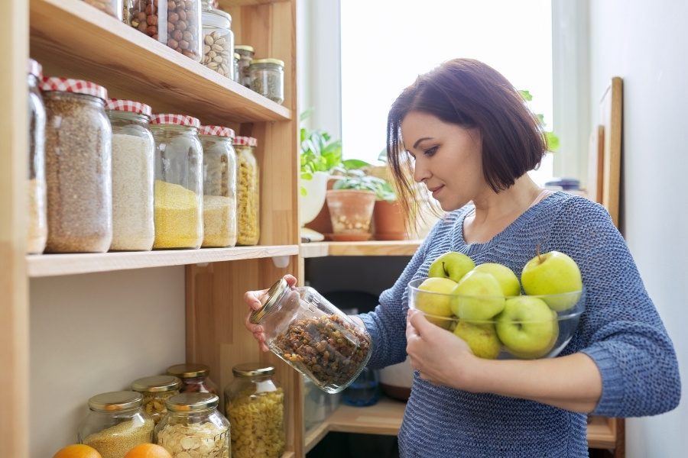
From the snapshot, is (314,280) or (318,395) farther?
(314,280)

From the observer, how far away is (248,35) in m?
1.25

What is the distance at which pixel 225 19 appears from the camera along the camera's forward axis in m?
1.03

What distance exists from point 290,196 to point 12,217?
2.28 feet

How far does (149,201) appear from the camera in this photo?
809 millimetres

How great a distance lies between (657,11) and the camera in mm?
1044

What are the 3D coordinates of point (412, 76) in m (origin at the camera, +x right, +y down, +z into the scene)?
(0.25, -0.57, 2.18)

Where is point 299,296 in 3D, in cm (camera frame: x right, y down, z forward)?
(-8, 12, 103)

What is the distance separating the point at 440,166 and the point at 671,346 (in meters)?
0.45

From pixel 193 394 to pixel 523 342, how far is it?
1.92 ft

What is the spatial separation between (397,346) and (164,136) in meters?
0.63

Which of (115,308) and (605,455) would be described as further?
(605,455)

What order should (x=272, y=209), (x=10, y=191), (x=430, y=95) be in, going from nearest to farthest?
(x=10, y=191)
(x=430, y=95)
(x=272, y=209)

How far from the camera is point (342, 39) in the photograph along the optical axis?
2234 millimetres

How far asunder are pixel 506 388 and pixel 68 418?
0.72 metres

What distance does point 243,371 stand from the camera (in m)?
1.16

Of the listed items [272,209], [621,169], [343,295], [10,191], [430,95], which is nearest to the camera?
[10,191]

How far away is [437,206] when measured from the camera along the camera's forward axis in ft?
4.53

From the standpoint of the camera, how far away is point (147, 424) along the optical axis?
38.1 inches

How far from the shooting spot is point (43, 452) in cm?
94

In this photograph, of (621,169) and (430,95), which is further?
(621,169)

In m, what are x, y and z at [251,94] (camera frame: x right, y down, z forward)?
(-0.16, -0.24, 1.04)

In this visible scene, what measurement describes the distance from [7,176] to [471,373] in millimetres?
568
